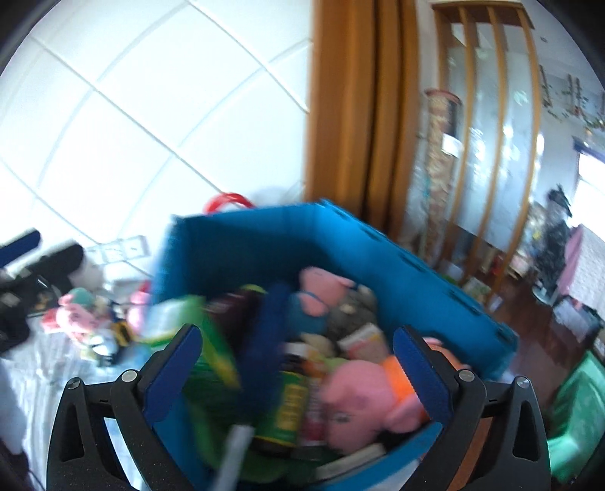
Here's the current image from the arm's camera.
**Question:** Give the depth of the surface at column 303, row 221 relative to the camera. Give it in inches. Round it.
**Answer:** Looks like 23 in.

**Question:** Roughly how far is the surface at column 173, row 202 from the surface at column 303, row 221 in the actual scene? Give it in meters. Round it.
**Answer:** approx 0.41 m

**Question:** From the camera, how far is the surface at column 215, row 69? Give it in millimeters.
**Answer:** I'd estimate 492 mm.

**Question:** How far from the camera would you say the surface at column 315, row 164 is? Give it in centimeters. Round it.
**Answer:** It's about 69 cm away.

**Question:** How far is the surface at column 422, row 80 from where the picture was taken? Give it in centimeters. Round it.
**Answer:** 72 cm from the camera.

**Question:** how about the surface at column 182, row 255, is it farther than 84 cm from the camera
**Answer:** No.

